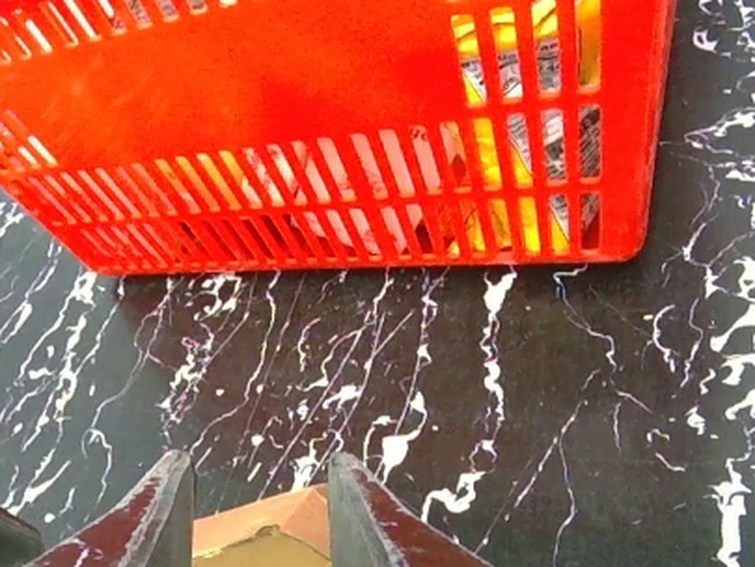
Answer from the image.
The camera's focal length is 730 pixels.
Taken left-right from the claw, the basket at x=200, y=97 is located 1.3in left.
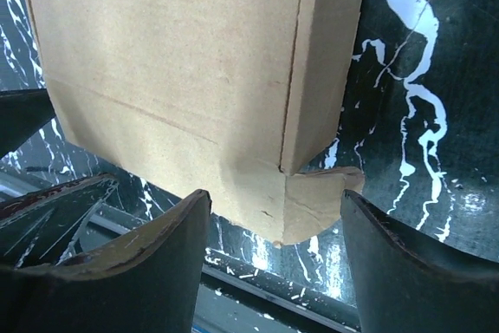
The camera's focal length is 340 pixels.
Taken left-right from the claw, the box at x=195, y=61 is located 1.3in left.
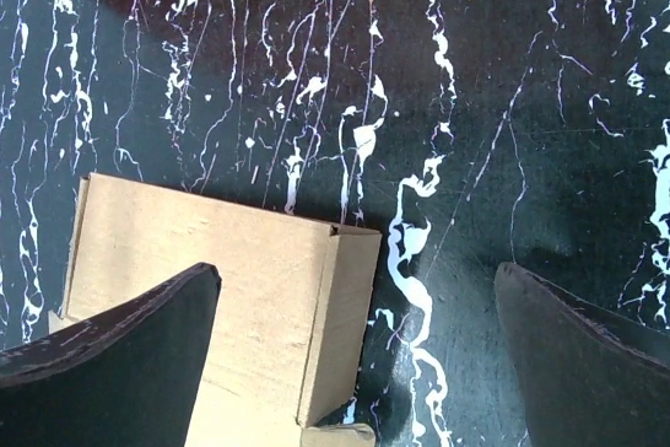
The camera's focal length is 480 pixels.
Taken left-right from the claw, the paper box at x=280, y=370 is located 1.4in left.
